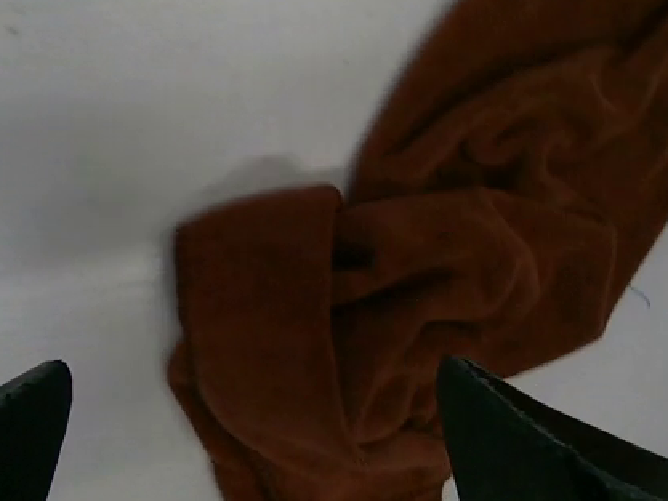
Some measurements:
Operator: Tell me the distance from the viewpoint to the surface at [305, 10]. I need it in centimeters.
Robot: I'd say 23.7 cm.
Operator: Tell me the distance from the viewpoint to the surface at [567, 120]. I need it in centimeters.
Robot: I'd say 28.5 cm.
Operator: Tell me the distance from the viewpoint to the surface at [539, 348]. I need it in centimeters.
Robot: I'd say 31.3 cm.
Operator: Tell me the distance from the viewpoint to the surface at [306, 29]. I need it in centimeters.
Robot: I'd say 23.9 cm.
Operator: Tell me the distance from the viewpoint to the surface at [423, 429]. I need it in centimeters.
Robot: I'd say 28.7 cm.
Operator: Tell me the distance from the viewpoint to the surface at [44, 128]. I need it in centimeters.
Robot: I'd say 21.3 cm.
